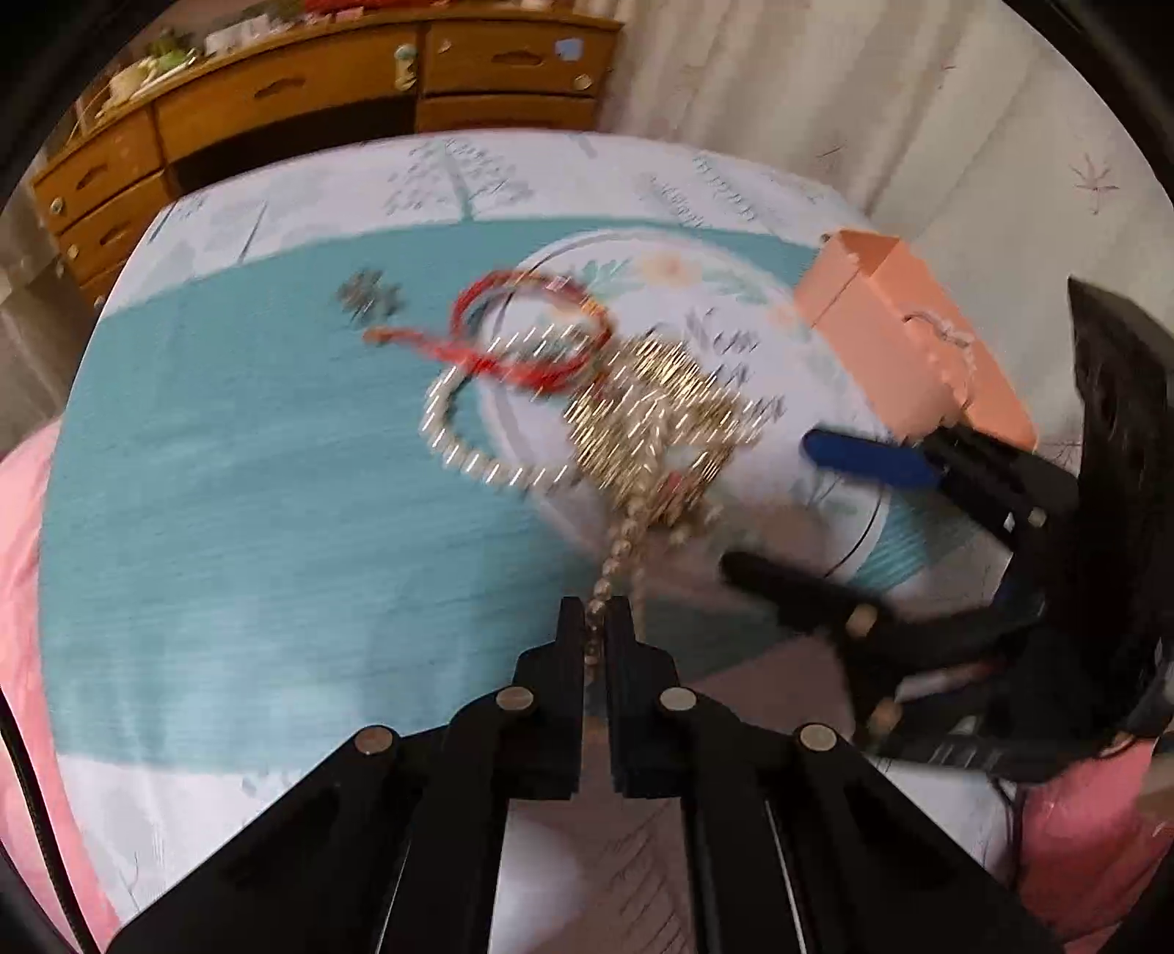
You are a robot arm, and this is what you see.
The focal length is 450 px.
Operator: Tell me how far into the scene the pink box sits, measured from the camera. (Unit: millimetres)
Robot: 170 millimetres
